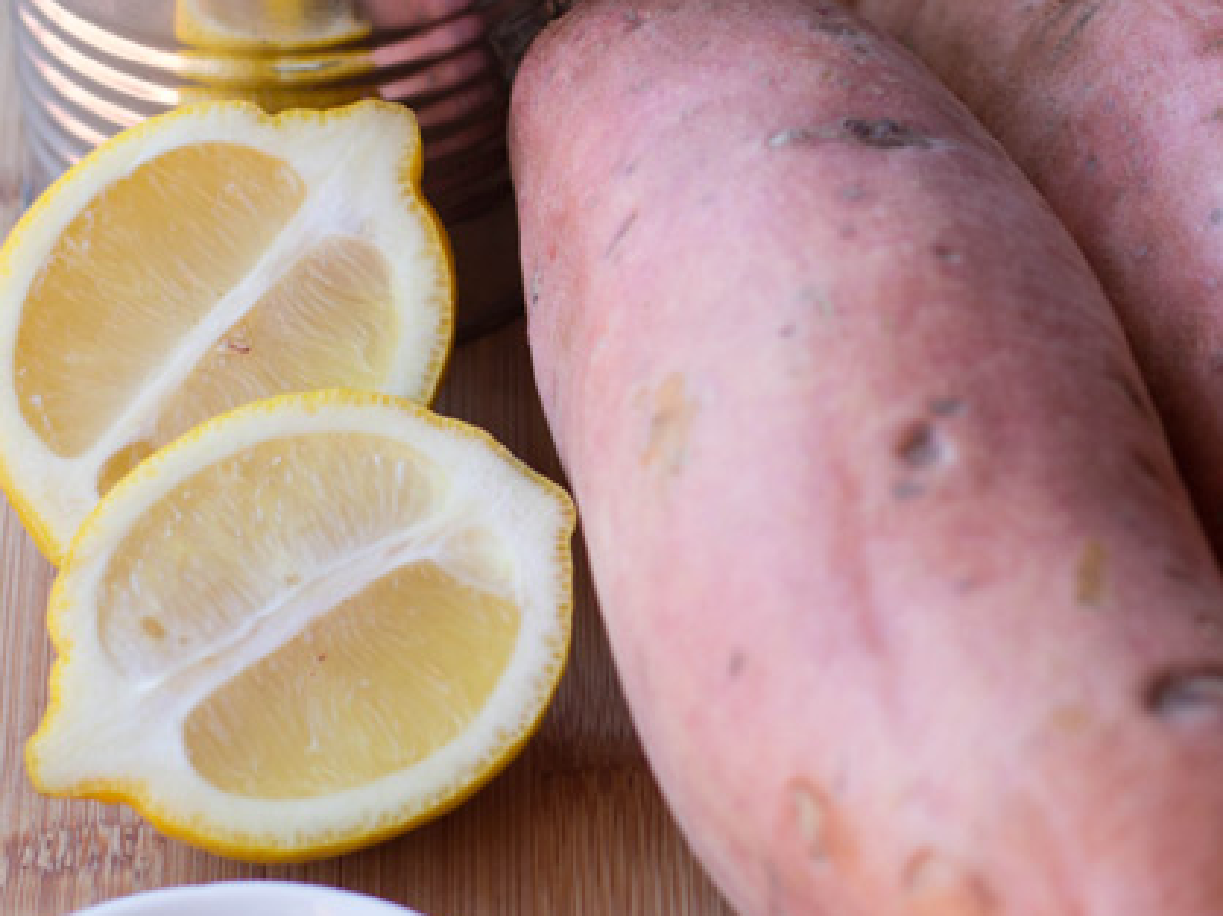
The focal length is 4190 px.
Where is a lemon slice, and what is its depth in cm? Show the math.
Location: (308, 627)
Endpoints: (27, 744), (572, 516)
Size in pixels = sqrt((572 - 27)**2 + (744 - 516)**2) = 591 px
Real size ~ 7.0 cm
Distance = focal length * real size / size in pixels = 4190 * 7.0 / 591 = 49.6 cm
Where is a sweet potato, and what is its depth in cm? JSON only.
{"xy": [958, 621], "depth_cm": 44.9}
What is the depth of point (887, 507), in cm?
46.0
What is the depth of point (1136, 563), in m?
0.46
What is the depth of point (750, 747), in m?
0.46
